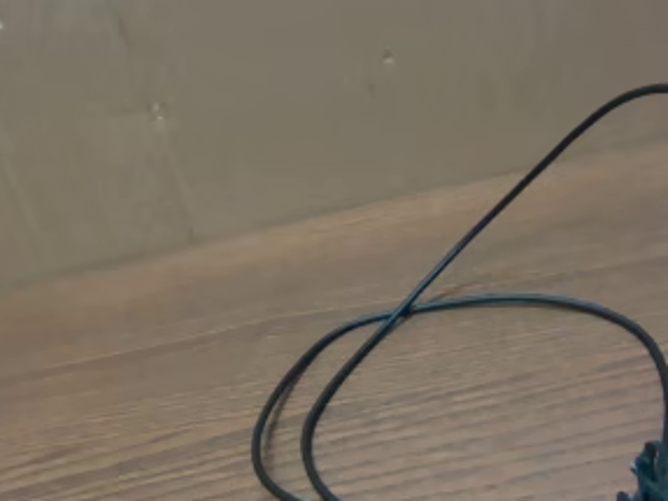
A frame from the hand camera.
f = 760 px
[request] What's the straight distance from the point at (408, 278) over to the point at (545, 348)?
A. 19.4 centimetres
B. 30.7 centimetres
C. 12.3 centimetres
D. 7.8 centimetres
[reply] C.
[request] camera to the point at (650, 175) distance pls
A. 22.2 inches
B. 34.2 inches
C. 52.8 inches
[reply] A.
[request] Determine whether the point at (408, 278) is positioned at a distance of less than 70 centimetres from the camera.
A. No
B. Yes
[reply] B.
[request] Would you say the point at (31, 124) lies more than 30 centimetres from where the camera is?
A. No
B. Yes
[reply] B.
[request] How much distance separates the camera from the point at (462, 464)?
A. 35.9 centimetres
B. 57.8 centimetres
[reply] A.
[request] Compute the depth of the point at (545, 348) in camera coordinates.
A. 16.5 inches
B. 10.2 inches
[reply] A.
